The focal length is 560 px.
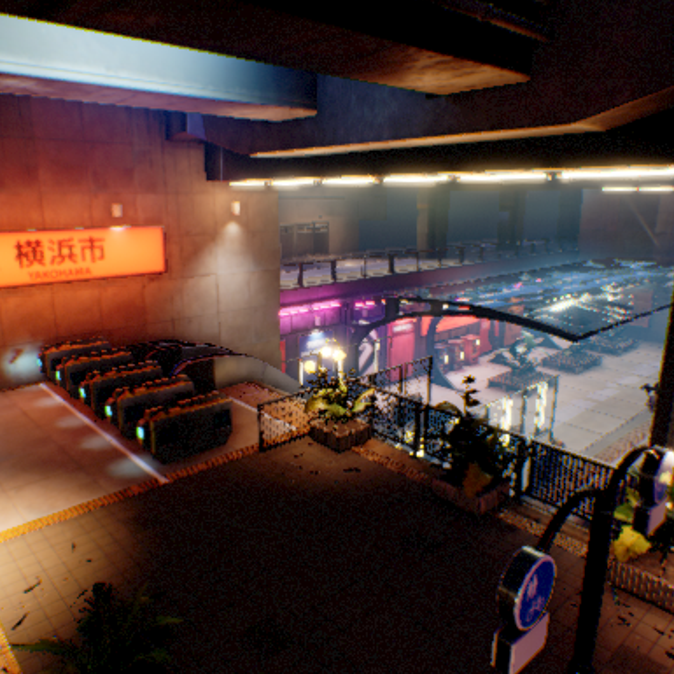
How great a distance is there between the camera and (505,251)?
6083 cm

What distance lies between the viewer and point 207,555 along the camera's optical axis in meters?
9.06

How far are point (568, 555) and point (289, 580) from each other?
4572mm

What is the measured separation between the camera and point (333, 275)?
32248 millimetres

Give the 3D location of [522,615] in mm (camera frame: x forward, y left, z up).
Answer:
(3997, -1301, -1967)

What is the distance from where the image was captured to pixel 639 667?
7.12m

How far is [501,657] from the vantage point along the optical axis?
409 centimetres

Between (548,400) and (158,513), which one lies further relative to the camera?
(548,400)

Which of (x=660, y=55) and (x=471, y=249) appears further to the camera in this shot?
(x=471, y=249)

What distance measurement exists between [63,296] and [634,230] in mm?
46211

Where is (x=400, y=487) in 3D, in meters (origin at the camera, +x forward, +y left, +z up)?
(11.37, -1.25, -3.05)

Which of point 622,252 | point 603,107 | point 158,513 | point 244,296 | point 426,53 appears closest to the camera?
point 426,53

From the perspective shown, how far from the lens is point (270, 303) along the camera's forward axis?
23274 mm

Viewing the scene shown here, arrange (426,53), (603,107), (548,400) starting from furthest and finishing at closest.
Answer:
1. (548,400)
2. (603,107)
3. (426,53)

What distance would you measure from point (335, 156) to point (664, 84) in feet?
28.1

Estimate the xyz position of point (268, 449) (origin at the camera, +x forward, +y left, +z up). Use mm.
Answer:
(12765, 1594, -2573)

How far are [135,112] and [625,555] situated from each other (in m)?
17.9

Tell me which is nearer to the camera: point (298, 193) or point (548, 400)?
point (548, 400)

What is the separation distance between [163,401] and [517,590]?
11370 mm

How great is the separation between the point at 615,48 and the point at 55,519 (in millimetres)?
12181

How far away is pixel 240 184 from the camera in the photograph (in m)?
19.9

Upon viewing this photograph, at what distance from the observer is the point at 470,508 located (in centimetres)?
1037

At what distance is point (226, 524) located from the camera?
9954 millimetres
